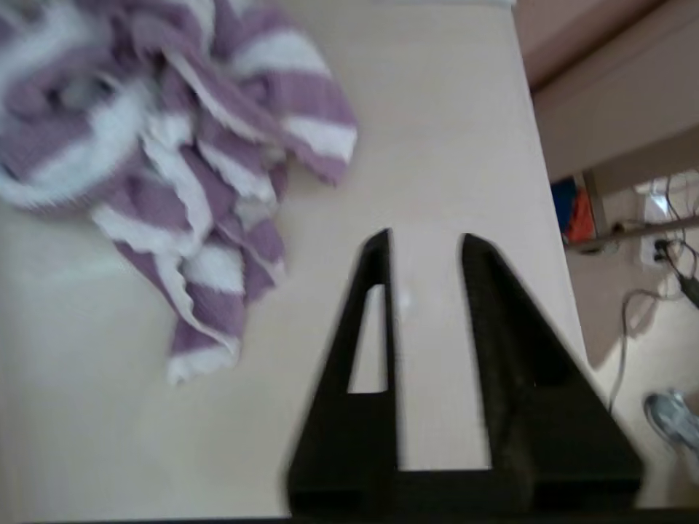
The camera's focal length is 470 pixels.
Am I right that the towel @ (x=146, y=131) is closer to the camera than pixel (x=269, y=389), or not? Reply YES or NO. YES
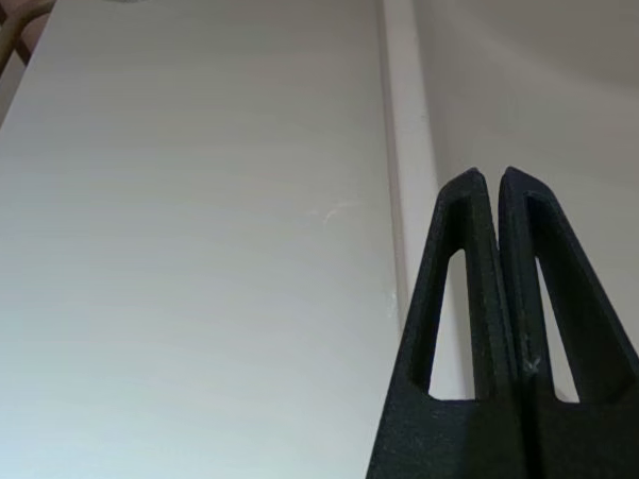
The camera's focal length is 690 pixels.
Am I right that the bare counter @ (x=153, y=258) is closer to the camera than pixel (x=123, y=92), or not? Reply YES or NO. YES
